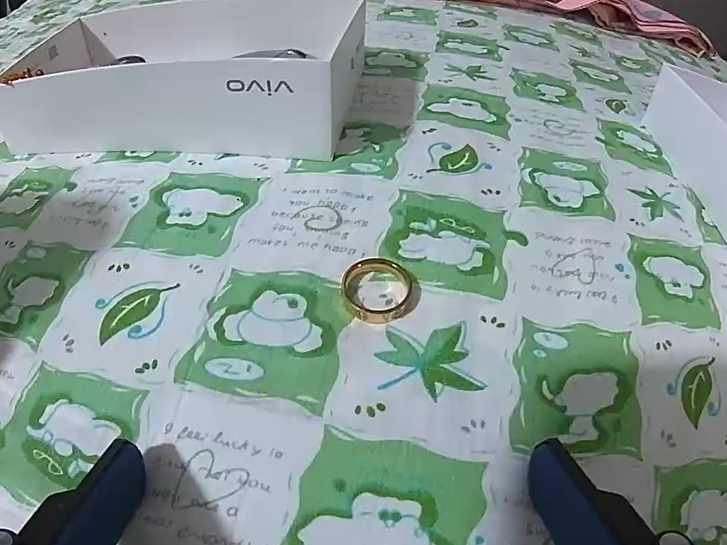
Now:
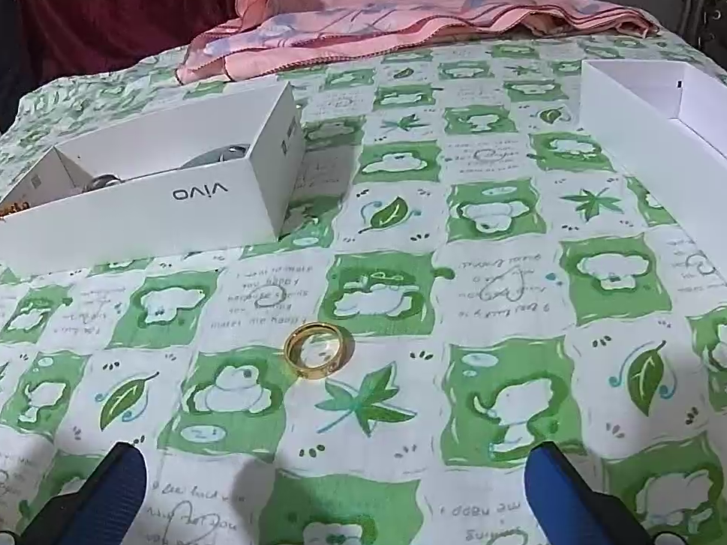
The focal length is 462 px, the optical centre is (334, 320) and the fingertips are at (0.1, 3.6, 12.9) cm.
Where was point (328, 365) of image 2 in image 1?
[390, 310]
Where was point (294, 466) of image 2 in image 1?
[347, 424]
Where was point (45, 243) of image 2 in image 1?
[53, 118]
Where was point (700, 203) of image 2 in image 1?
out of view
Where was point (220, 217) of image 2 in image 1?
[273, 119]
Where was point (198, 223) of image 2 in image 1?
[245, 122]
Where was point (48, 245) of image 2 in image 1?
[56, 121]
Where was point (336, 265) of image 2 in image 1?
[401, 200]
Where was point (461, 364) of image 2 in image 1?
[532, 342]
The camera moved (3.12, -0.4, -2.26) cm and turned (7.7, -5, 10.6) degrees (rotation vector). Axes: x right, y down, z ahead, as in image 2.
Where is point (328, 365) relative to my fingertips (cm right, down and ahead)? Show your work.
In image 1: (390, 310)
Lens distortion: small
Without the rotation = (390, 310) rotated by (-7.7, 5, -10.6) degrees = (435, 358)
Shift in x = 435 - 328 = 107 px
Pixels from centre = 435 - 334 = 101 px
Depth = (focal length × move right - pixels from centre × move ahead) / shift = (462 × 3.12 - 101 × (-2.26)) / 107 = (1441.44 - (-228.26)) / 107 = 1669.7 / 107 = 15.6 cm
Right of the camera = (x - centre x) × depth / focal length = (328 - 334) × 15.6 / 462 = -0.2 cm
Down from the camera = (y - centre y) × depth / focal length = (365 - 320) × 15.6 / 462 = 1.5 cm
Offset = (right, down, depth) - fingertips = (-0.2, 1.5, 15.6) - (0.1, 3.6, 12.9) = (-0.3, -2.1, 2.7) cm
Between the fingers? no
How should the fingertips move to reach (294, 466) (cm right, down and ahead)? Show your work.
In image 1: (347, 424)
Lens distortion: small
Without the rotation = (347, 424) rotated by (-7.7, 5, -10.6) degrees = (415, 484)
Shift in x = 415 - 294 = 121 px
Pixels from centre = 415 - 334 = 81 px
Depth = (focal length × move right - pixels from centre × move ahead) / shift = (462 × 3.12 - 81 × (-2.26)) / 121 = (1441.44 - (-183.06)) / 121 = 1624.5 / 121 = 13.4 cm
Right of the camera ≈ -1.2 cm
Down from the camera ≈ 4.4 cm
Offset = (right, down, depth) - fingertips = (-1.2, 4.4, 13.4) - (0.1, 3.6, 12.9) = (-1.3, 0.8, 0.5) cm
Between the fingers? yes
